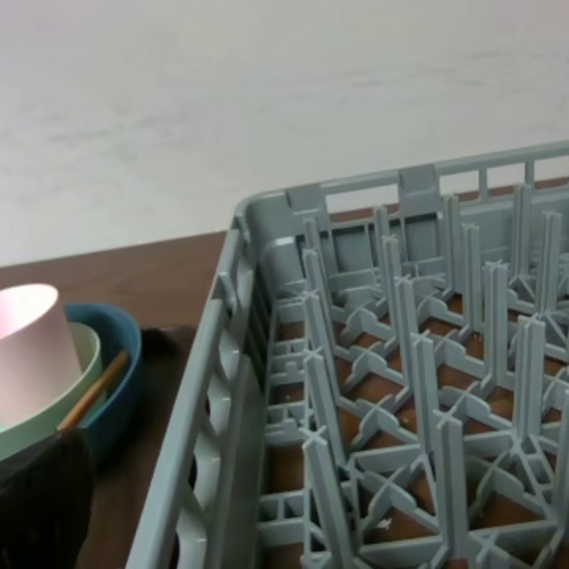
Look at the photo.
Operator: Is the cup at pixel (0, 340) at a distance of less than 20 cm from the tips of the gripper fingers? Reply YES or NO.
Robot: NO
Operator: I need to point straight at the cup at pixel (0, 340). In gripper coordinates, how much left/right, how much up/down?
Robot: 20.0 cm to the left, then 8.6 cm down
